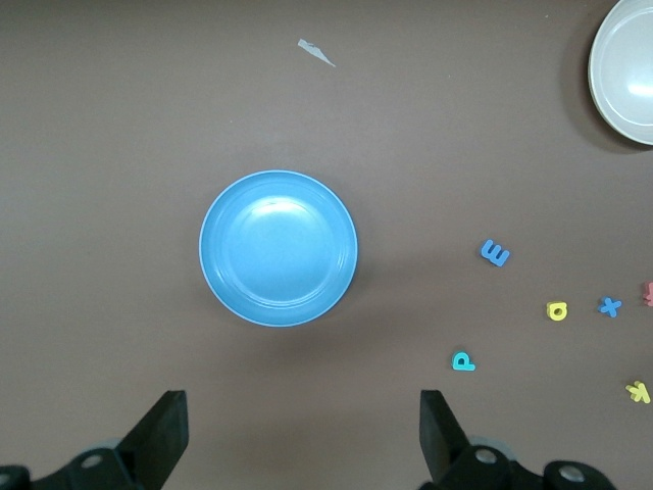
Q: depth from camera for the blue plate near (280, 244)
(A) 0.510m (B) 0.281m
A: A
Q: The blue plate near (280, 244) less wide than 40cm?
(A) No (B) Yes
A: B
